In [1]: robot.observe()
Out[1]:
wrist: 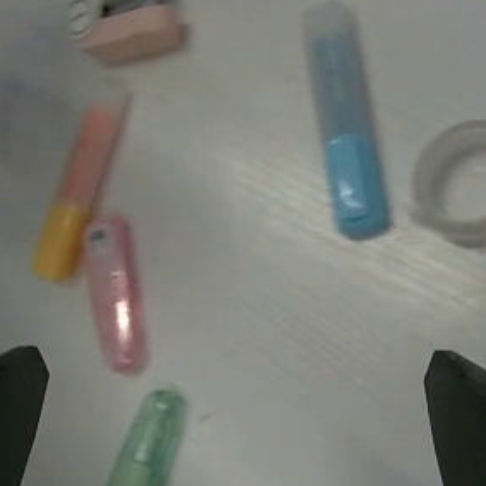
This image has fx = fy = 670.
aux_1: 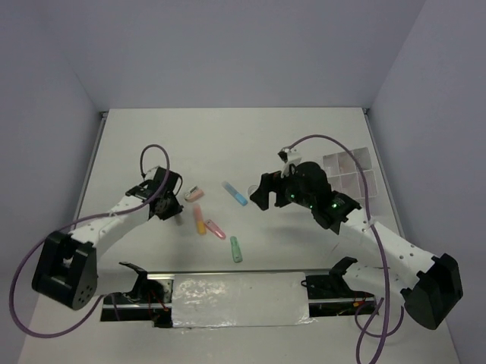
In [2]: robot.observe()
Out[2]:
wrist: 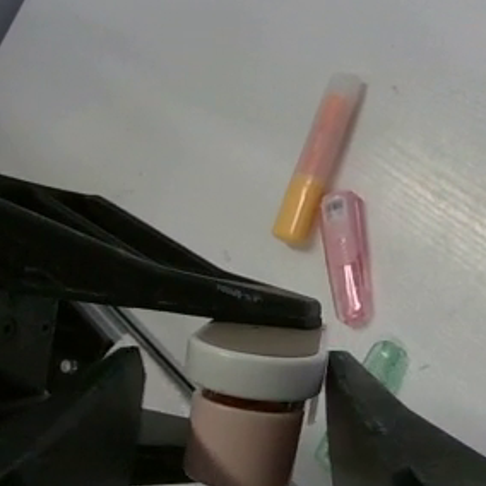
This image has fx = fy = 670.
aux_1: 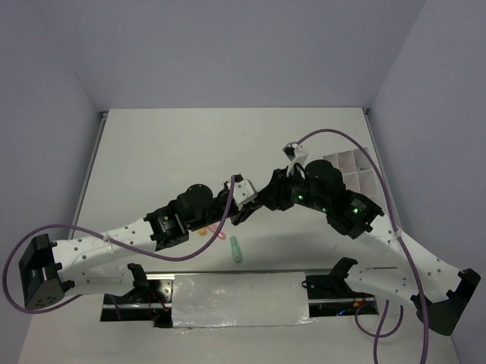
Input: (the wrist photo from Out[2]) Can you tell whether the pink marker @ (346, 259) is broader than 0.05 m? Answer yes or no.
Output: no
